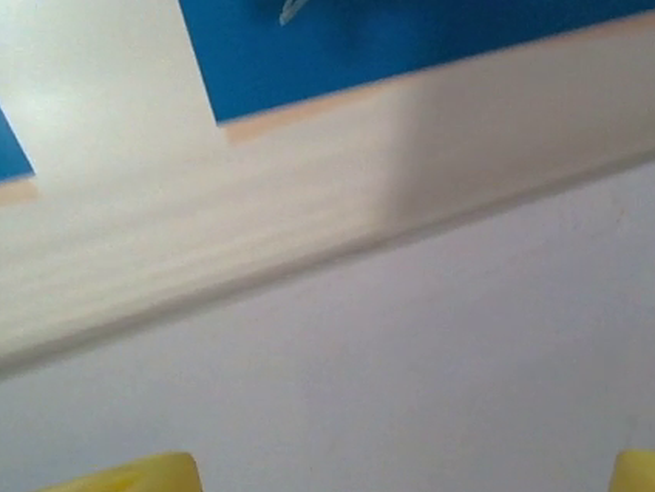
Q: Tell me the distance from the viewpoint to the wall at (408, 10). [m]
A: About 0.440 m from the camera.
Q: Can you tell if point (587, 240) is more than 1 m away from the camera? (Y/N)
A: N
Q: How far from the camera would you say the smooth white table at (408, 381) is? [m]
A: 0.384 m.
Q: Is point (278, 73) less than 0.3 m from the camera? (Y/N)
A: N
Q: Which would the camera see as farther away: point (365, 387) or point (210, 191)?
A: Point (210, 191), by depth.
